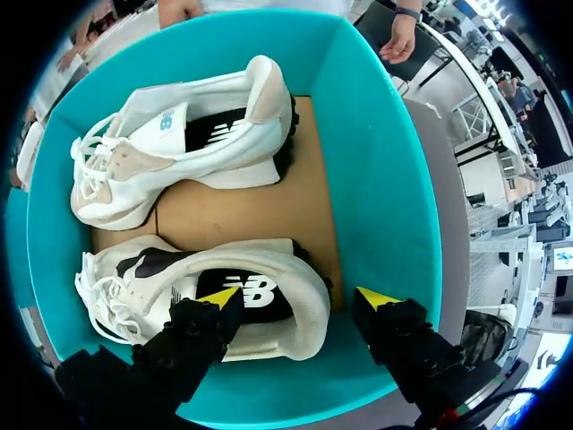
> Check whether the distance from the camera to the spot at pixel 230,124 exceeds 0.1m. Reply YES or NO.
YES
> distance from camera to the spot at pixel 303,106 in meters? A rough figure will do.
From the viewpoint of this photo, the spot at pixel 303,106 is 0.22m away.
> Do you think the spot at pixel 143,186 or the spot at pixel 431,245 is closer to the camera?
Depth-wise, of the spot at pixel 143,186 and the spot at pixel 431,245, the nearer is the spot at pixel 431,245.
